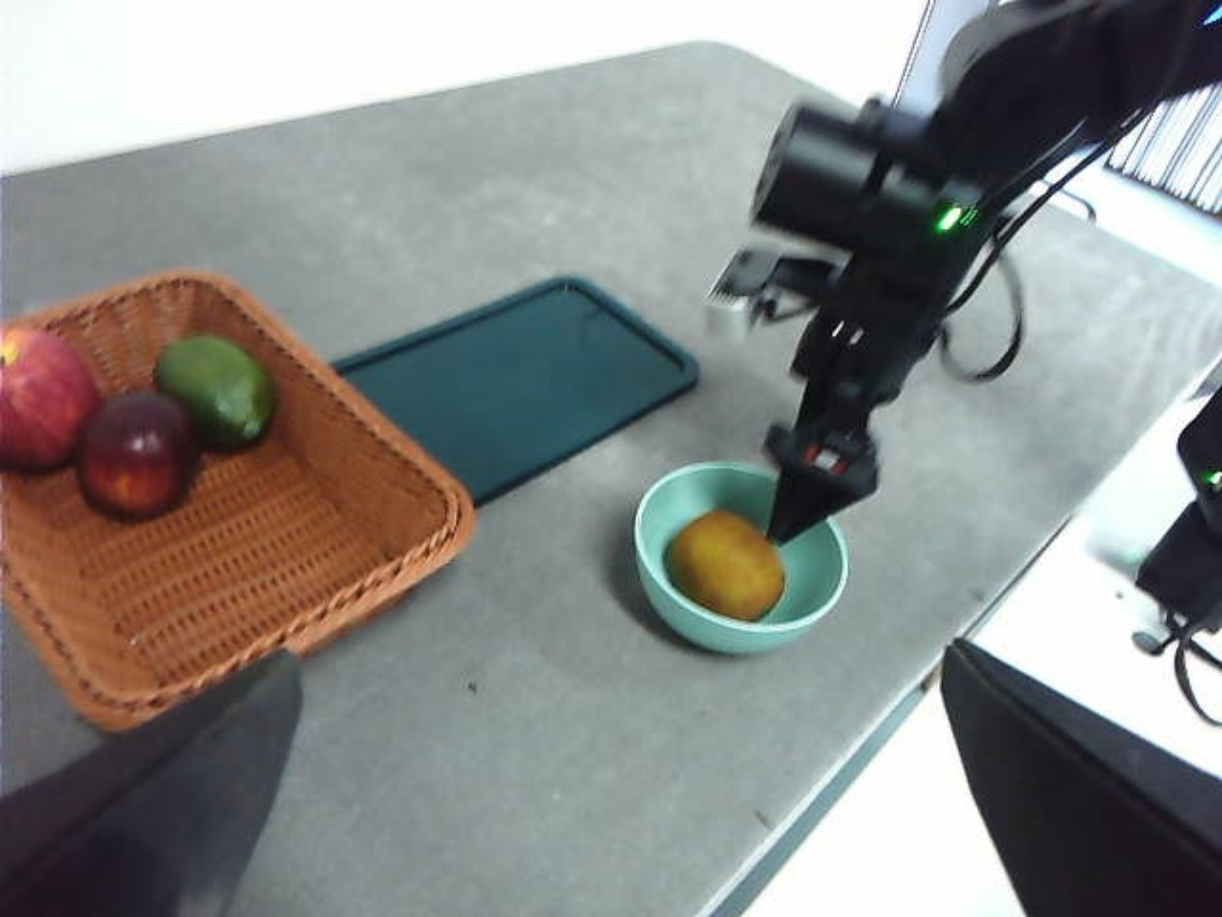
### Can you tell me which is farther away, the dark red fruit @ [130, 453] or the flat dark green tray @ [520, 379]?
The flat dark green tray.

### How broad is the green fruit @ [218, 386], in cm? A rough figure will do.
5 cm.

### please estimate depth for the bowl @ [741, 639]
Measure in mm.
461 mm.

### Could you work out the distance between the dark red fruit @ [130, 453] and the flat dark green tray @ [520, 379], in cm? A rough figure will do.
26 cm.

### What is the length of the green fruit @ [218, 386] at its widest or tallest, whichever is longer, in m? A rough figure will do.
0.07 m.

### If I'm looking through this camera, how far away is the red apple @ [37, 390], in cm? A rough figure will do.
46 cm.

